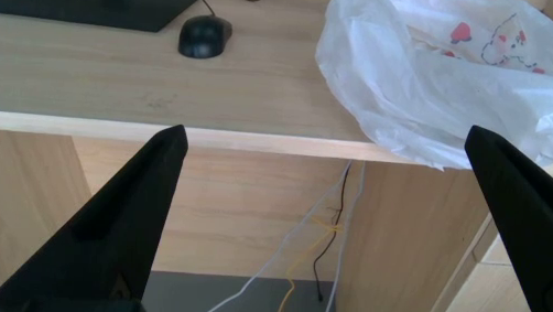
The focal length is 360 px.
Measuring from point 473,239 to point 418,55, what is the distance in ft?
0.886

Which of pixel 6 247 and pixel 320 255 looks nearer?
pixel 6 247

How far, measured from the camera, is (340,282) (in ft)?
3.672

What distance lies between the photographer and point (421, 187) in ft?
1.892

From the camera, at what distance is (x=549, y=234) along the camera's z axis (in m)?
0.081

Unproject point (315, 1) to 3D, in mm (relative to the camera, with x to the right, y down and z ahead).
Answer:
(68, -273, 627)

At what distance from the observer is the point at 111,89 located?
367mm

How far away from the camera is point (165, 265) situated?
1267 mm

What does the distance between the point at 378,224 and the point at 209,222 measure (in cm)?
53.7

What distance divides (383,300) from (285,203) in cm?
39.5

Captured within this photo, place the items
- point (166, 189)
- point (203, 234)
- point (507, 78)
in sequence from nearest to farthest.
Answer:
point (166, 189) < point (507, 78) < point (203, 234)

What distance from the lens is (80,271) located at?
0.075 metres

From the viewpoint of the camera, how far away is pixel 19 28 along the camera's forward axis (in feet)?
1.514

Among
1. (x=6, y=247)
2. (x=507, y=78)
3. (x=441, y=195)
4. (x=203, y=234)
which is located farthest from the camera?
(x=203, y=234)

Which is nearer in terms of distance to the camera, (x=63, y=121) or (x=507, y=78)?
(x=507, y=78)

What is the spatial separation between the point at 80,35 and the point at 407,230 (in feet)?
1.891

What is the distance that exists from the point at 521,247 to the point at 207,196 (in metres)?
0.992

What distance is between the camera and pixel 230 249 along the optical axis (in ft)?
3.894

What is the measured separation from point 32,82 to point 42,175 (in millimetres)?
600

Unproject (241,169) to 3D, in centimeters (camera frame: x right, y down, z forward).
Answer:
(-9.3, 3.5, 97.0)

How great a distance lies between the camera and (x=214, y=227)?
44.20 inches

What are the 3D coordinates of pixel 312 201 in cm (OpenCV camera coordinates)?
(10.1, 12.8, 102.3)

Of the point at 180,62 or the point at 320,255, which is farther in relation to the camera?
the point at 320,255
